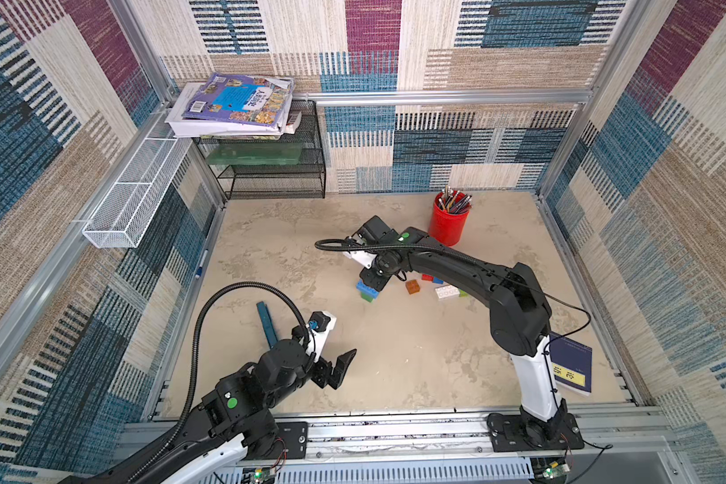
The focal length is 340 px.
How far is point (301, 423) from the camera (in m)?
0.769
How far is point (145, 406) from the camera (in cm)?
84.6
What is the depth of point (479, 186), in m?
1.268
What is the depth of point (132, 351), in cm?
80.5
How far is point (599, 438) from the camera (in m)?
0.752
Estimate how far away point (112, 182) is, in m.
0.720
